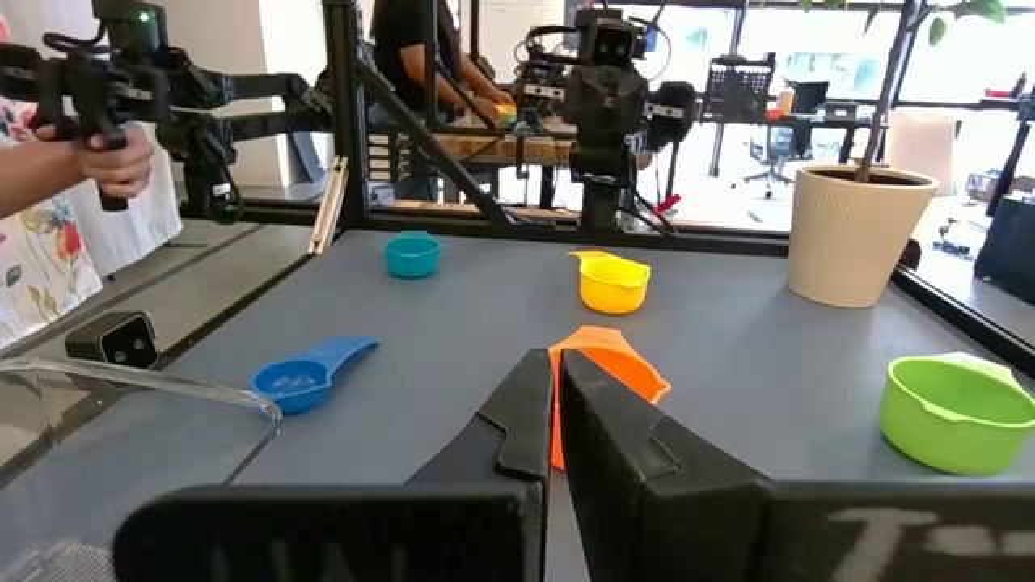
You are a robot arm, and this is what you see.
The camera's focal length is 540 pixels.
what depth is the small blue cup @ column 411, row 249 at 66.1 centimeters
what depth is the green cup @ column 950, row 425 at 32.7 centimeters
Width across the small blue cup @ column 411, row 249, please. 6.1 centimeters
